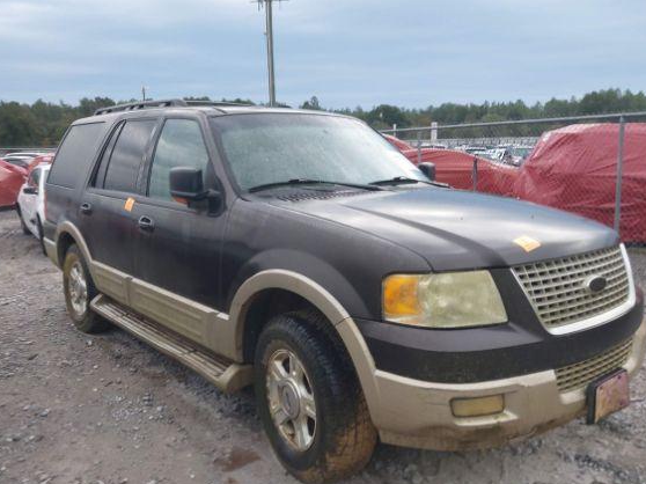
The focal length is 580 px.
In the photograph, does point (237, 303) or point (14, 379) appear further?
point (14, 379)

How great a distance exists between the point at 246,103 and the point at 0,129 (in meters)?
69.0

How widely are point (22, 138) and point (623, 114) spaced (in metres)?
69.1

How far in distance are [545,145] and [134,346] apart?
262 inches

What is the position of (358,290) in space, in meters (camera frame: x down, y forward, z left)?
(0.20, 2.50, -0.15)

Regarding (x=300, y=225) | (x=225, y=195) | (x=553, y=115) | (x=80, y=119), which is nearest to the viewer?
(x=300, y=225)

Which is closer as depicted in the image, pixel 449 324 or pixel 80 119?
pixel 449 324

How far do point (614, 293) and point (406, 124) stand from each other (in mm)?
49800

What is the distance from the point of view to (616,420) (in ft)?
11.8

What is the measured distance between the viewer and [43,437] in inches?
137

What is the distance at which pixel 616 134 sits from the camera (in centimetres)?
815

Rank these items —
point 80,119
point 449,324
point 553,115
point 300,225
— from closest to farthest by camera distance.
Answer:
1. point 449,324
2. point 300,225
3. point 80,119
4. point 553,115

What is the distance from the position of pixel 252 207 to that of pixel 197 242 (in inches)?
19.8

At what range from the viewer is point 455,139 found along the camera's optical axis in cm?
1021

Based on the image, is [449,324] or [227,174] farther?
[227,174]

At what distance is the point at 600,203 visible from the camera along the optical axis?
26.8ft

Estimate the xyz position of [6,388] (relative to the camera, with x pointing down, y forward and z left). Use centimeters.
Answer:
(106, 419, 230)

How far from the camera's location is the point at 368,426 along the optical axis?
8.87 feet

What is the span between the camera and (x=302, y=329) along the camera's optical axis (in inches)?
110

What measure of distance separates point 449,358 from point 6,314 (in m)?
5.43

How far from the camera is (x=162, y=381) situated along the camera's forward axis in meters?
4.27

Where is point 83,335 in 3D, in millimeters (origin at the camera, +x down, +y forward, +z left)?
(863, 5359, 2215)

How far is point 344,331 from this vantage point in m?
2.53
